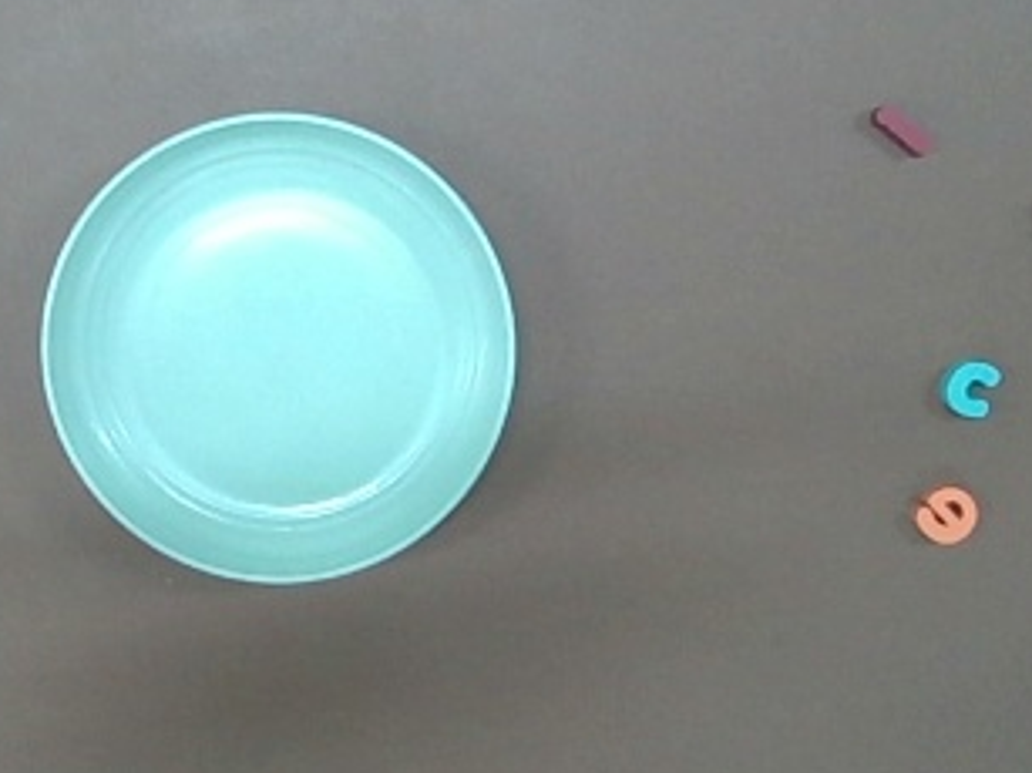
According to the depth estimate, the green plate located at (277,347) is twenty-two inches from the camera.
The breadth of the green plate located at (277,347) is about eight inches.
